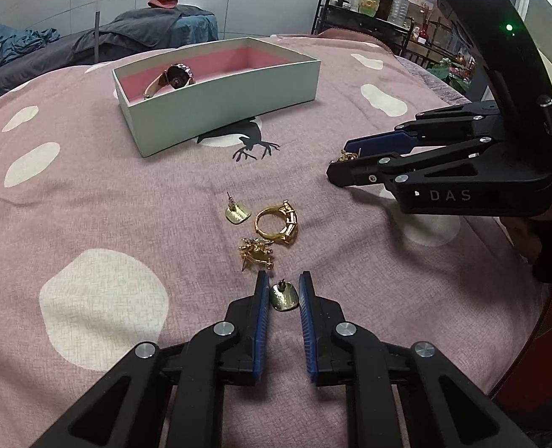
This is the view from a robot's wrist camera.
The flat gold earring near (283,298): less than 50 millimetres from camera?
No
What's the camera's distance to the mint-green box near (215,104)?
200 millimetres
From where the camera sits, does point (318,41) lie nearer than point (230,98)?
No
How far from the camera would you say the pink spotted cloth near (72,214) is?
131 millimetres
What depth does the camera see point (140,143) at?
178 millimetres
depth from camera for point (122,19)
604 millimetres
